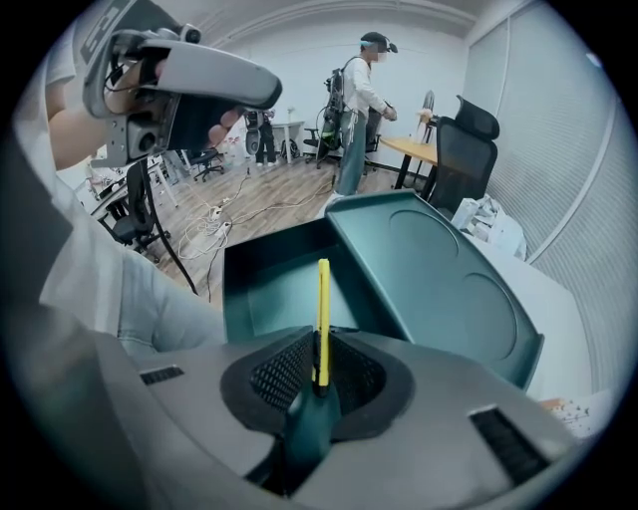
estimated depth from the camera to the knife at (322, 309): 0.114 meters
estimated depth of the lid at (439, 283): 0.109 meters
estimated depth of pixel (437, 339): 0.082 meters
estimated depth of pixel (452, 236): 0.143 meters
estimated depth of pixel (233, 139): 2.792 meters
